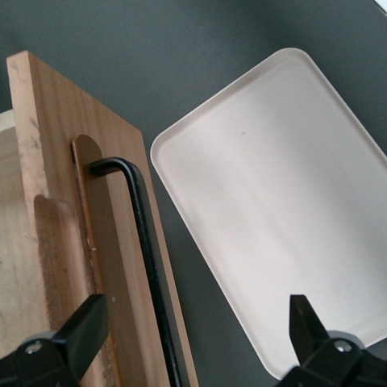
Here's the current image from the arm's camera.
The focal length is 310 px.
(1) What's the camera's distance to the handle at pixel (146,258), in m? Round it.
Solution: 0.18 m.
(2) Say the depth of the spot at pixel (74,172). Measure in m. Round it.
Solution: 0.19 m.
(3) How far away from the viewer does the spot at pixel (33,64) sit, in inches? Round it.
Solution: 7 in.
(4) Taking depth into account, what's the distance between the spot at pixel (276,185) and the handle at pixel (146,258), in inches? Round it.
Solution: 11 in.
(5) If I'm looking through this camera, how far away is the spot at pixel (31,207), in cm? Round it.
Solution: 16 cm.
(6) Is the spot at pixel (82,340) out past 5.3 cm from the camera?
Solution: Yes.
